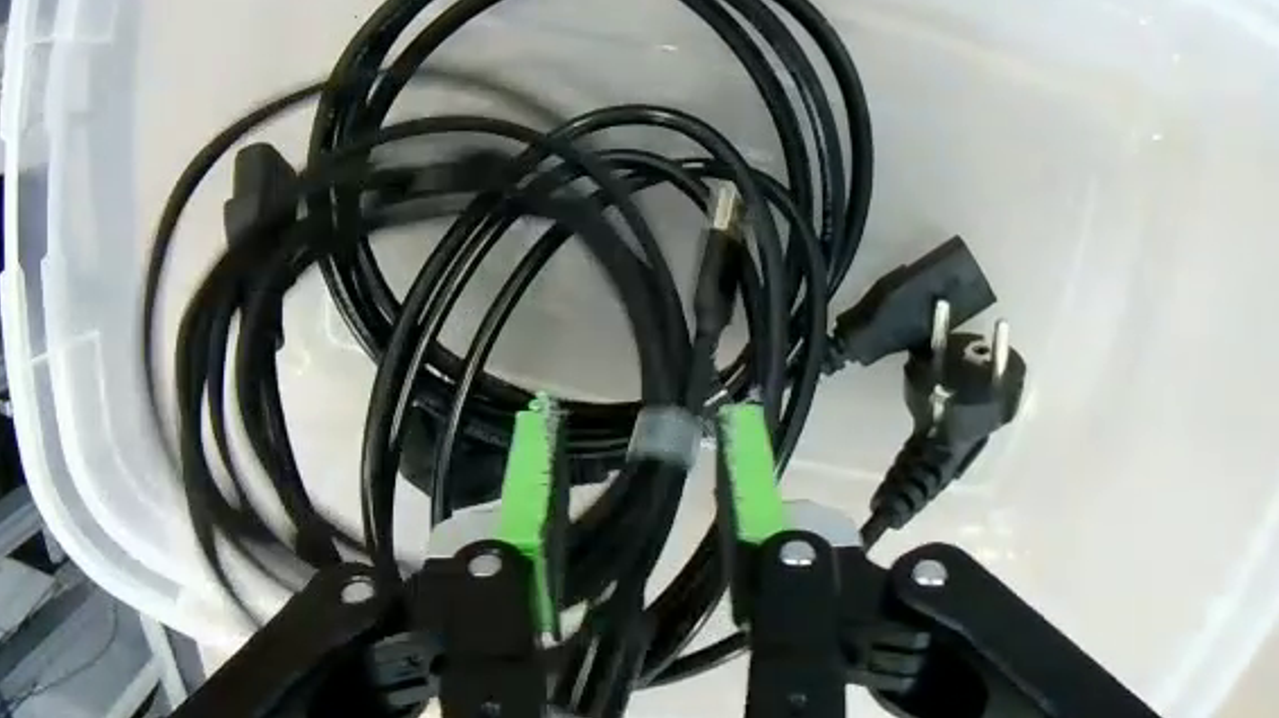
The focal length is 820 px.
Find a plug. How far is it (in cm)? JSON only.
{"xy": [889, 324], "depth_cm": 22.5}
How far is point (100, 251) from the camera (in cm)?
18.5
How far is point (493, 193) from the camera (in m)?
0.203
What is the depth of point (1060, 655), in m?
0.082
